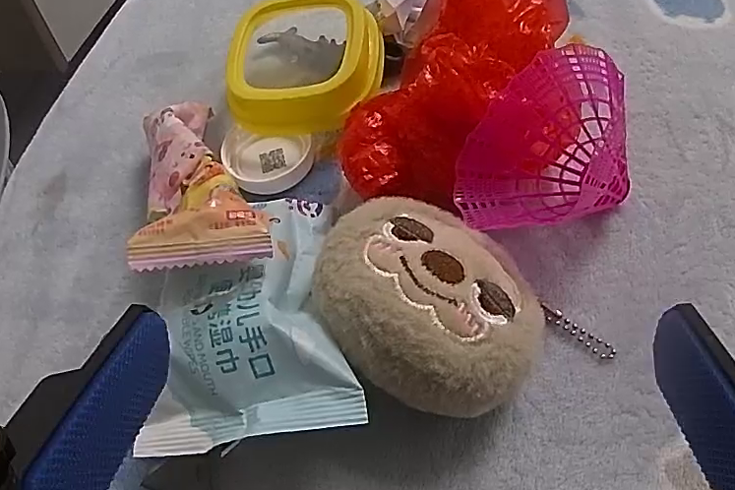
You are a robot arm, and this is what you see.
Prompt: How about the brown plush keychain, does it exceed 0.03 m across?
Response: yes

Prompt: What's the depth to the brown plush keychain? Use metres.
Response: 0.161 m

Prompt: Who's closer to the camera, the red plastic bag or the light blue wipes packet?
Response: the light blue wipes packet

